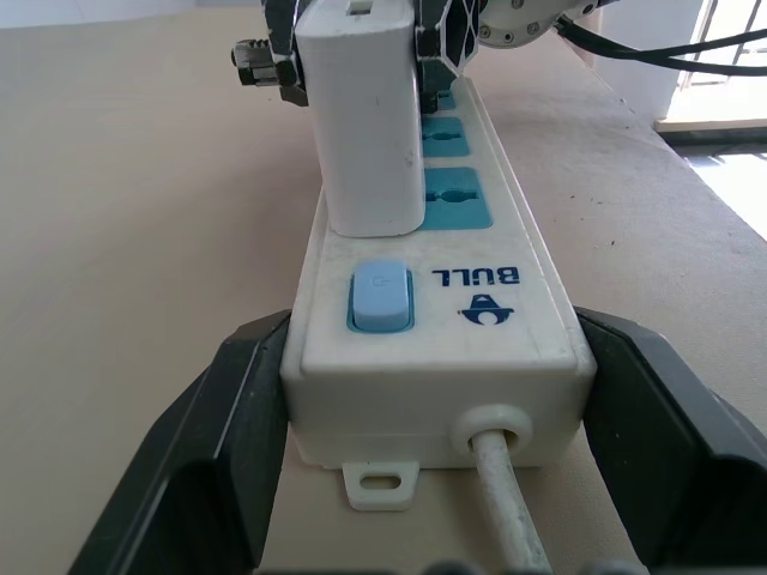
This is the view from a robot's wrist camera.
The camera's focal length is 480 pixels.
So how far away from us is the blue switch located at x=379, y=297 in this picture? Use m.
0.09 m.

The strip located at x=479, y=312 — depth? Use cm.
9 cm.

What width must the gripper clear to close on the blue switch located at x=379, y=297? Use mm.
12 mm.

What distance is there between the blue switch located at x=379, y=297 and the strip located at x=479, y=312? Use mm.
20 mm.

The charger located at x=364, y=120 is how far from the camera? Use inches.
4 in.

